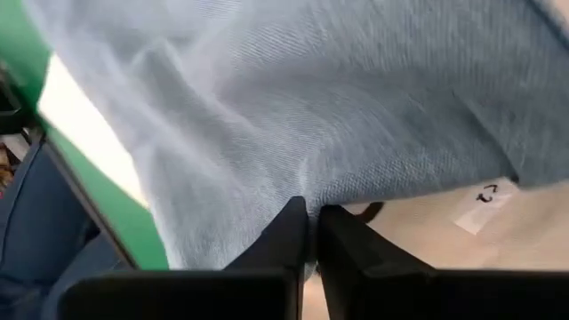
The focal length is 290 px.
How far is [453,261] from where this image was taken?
0.13m

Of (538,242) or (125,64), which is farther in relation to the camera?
(125,64)

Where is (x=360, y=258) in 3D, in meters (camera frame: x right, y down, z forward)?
(0.017, 0.021, 0.062)

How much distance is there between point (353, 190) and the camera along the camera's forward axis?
10.0cm

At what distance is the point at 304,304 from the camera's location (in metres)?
0.16

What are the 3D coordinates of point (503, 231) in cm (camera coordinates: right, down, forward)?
(9.1, 2.9, 11.6)

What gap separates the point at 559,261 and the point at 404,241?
0.06 meters

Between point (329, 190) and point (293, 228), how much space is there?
0.03 meters

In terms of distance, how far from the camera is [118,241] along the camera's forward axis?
237 mm

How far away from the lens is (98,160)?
0.23 meters

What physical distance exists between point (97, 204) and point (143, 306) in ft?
0.82

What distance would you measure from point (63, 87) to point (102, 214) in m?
0.11

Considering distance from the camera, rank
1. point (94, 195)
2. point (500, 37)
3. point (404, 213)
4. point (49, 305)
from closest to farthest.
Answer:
1. point (500, 37)
2. point (404, 213)
3. point (94, 195)
4. point (49, 305)

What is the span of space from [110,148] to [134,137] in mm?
45

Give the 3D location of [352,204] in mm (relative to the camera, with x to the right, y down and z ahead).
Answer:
(25, 15, 102)

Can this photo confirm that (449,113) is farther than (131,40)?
No

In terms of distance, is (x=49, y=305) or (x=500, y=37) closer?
(x=500, y=37)

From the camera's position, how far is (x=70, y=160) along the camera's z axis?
24.5 centimetres

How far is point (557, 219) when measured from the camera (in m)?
0.11

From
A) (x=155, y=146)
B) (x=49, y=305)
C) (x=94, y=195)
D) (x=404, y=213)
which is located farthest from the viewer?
(x=49, y=305)

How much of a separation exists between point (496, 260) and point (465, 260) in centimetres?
1.1

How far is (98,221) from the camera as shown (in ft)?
0.80

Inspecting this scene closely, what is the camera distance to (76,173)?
0.807 feet
